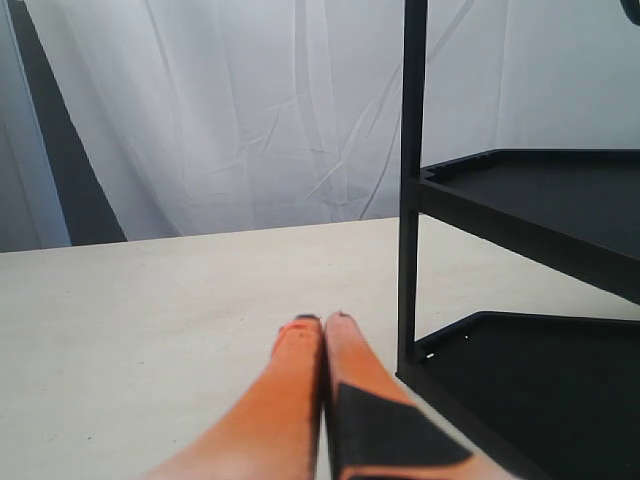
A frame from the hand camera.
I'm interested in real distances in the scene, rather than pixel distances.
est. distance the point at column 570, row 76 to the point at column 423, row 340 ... 22 in.
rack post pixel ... column 410, row 200
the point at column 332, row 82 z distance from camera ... 29 in.
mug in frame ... No.
